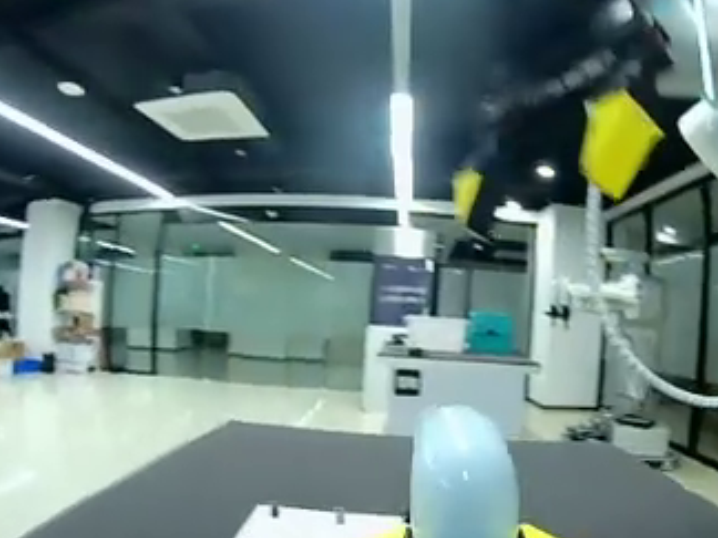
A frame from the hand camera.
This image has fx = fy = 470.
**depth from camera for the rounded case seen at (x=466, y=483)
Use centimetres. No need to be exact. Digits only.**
9

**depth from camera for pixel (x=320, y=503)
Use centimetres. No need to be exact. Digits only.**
42

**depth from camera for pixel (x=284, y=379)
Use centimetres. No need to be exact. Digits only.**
476

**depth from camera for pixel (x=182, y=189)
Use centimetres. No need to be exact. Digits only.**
508

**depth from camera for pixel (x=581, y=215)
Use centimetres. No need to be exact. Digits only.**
422

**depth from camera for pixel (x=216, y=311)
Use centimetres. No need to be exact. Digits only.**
509

